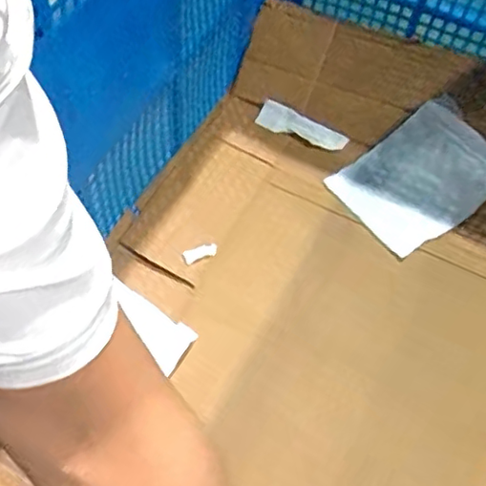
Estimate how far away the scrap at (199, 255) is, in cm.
64.5
